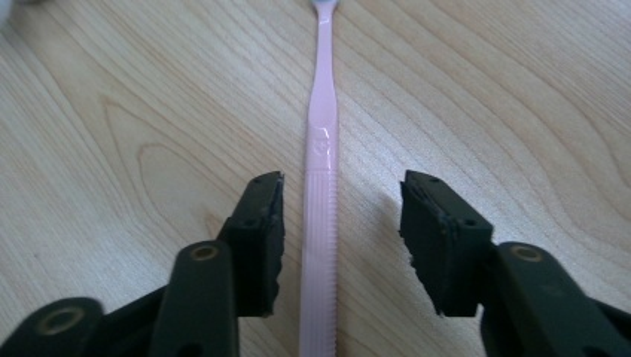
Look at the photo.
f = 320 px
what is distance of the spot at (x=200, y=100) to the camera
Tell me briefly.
Along the camera's viewing axis, the spot at (x=200, y=100) is 140 millimetres out.
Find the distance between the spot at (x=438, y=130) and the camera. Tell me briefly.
The spot at (x=438, y=130) appears at a camera distance of 130 millimetres.
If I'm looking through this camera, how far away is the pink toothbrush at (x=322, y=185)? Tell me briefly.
The depth of the pink toothbrush at (x=322, y=185) is 129 millimetres.
